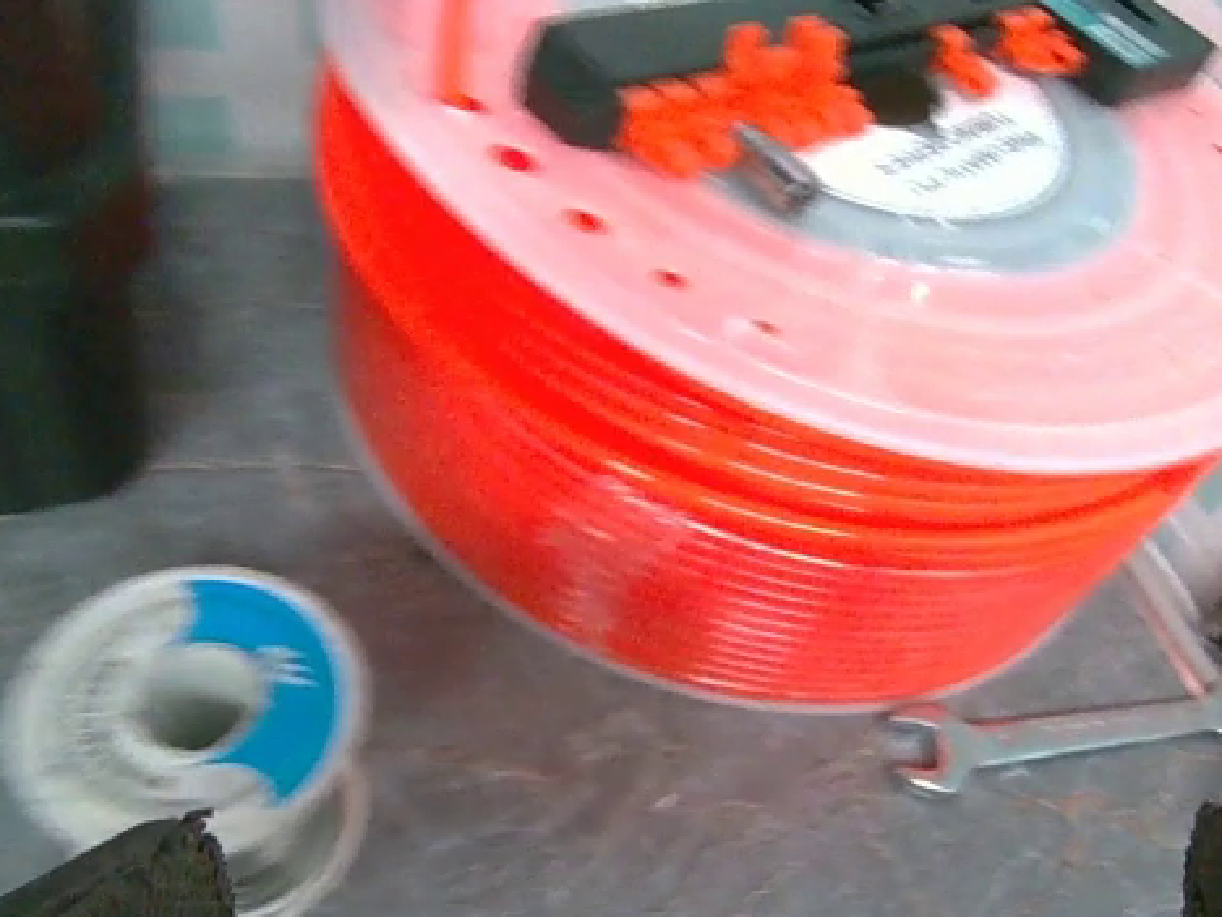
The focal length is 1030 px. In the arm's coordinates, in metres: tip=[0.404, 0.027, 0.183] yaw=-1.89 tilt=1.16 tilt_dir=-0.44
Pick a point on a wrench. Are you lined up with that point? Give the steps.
Wrench: pixel (964, 745)
Spot straight below the gripper: below the image
Error right in the image ≈ 0.138 m
Error up in the image ≈ 0.111 m
Image right, in the arm's axes = (cos(yaw), sin(yaw)) = (cos(-1.89), sin(-1.89)) = (-0.314, -0.949)
Image up, in the arm's axes = (-sin(yaw), cos(yaw)) = (0.949, -0.314)
Move = error right * image right + error up * image up = 0.138 * (-0.314, -0.949) + 0.111 * (0.949, -0.314) = (0.062, -0.166) m
Goal = tip + move = (0.404, 0.027) + (0.062, -0.166) = (0.466, -0.139) m
Distance to move = sqrt(0.062^2 + (-0.166)^2) = 0.177 m
Lined up (within 0.02 m)? 0.177 >= 0.02, so no
